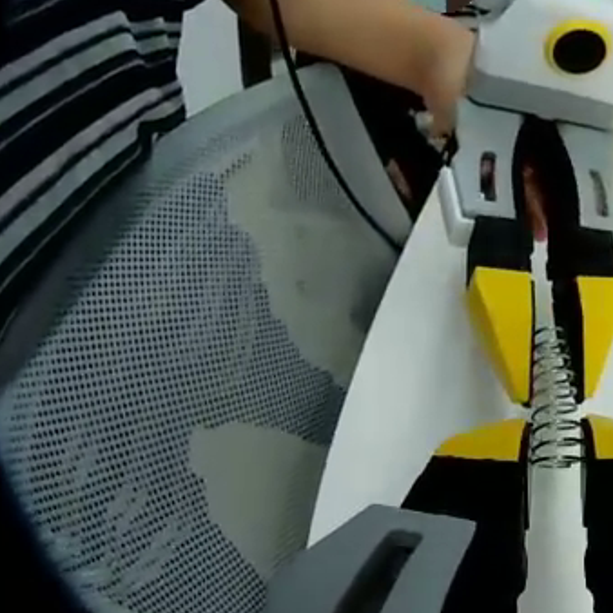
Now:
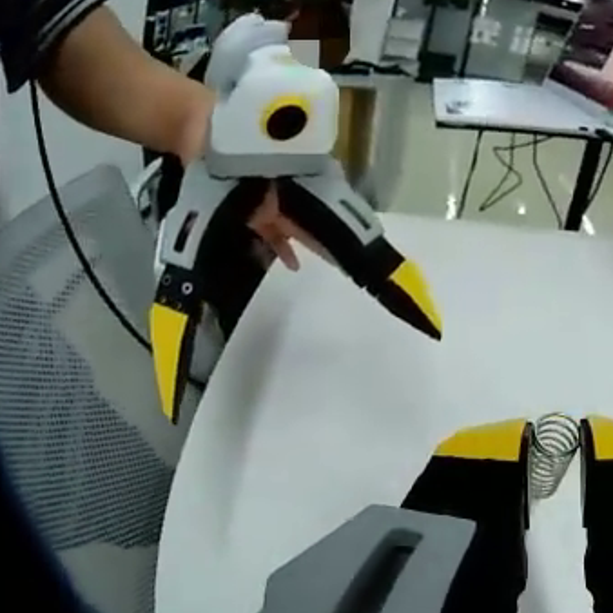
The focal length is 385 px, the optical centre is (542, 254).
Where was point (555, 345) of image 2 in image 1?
out of view
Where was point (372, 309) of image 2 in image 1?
hidden
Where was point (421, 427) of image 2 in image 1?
hidden
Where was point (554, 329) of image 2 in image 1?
out of view
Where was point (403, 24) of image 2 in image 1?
out of view
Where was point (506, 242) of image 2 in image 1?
out of view
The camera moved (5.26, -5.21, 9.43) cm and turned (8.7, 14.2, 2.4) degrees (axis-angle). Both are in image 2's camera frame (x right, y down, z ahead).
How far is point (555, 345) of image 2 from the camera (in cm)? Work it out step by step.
Same point in image 1: out of view, so can't triangulate
Depth by eye: about 33.7 cm
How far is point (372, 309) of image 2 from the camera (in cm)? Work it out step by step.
Same point in image 1: hidden, so can't triangulate
Depth by eye: about 32.3 cm
